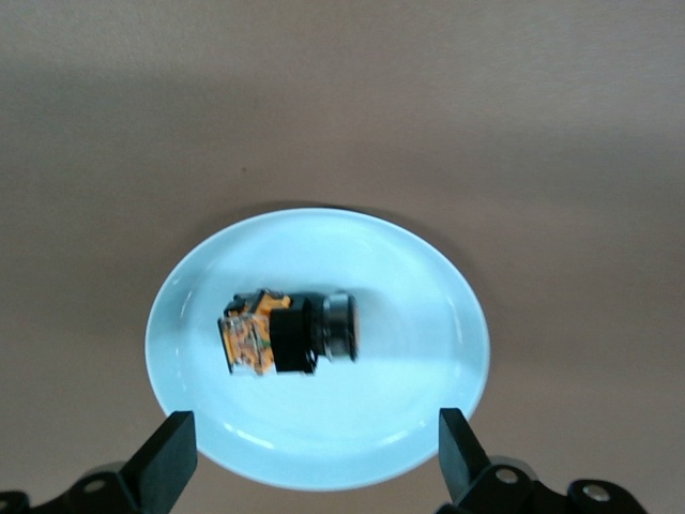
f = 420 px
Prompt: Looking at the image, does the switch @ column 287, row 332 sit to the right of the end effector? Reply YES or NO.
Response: NO

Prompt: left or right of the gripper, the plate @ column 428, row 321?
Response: right

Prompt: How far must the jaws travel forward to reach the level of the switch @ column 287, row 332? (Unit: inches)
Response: around 1.6 inches

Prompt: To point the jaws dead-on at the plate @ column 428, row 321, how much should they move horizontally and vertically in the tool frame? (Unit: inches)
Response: 2.2 inches to the right and 0.9 inches up

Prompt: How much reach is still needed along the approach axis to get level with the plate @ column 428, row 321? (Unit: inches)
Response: around 2.9 inches

